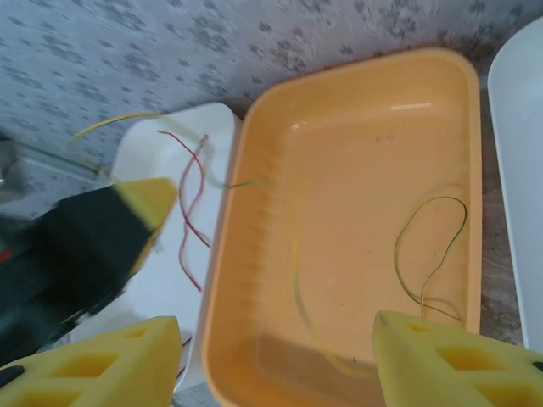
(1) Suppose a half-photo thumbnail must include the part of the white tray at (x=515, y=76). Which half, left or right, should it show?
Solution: Right
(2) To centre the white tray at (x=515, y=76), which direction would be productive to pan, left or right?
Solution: Right
